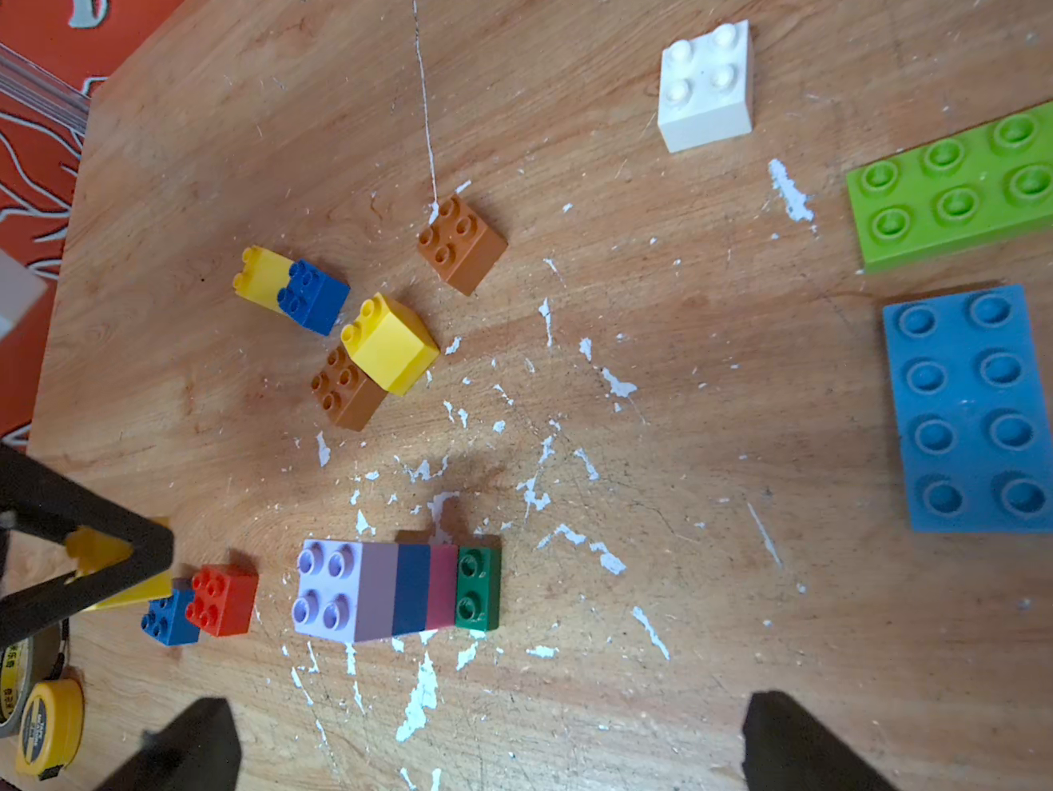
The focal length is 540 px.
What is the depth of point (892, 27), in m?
0.190
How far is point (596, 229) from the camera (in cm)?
24.1
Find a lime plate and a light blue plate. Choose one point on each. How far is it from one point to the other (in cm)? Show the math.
Lime plate: pixel (999, 173), depth ≈ 15.8 cm
Light blue plate: pixel (971, 409), depth ≈ 15.1 cm
Difference across the image ≈ 6.7 cm
Depth difference = 15.8 - 15.1 = 0.7 cm
Total distance = √(difference across the image² + depth difference²) = √(6.7² + 0.7²) = 6.7 cm
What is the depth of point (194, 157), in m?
0.492
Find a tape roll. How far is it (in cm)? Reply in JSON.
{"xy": [8, 685], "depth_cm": 46.5}
